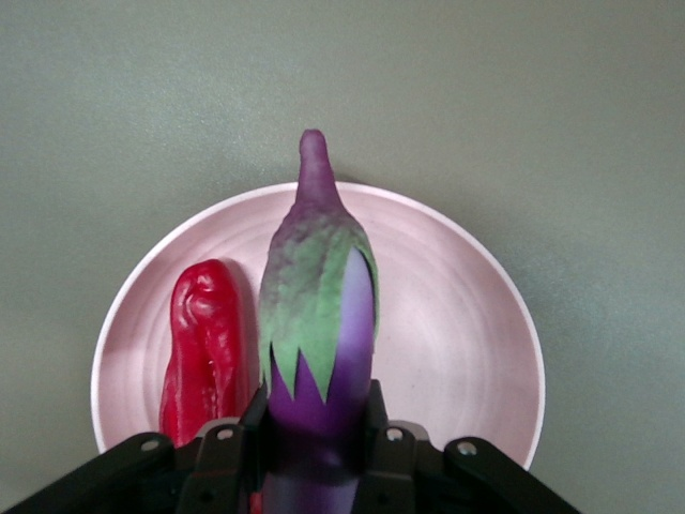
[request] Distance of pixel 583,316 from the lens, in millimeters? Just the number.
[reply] 207
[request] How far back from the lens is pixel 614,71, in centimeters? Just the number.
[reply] 18.8
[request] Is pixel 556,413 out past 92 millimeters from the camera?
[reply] yep
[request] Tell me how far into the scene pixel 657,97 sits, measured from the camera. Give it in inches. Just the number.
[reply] 7.5
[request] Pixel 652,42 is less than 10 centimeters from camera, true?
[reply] nope
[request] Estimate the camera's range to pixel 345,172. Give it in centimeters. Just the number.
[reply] 19.0
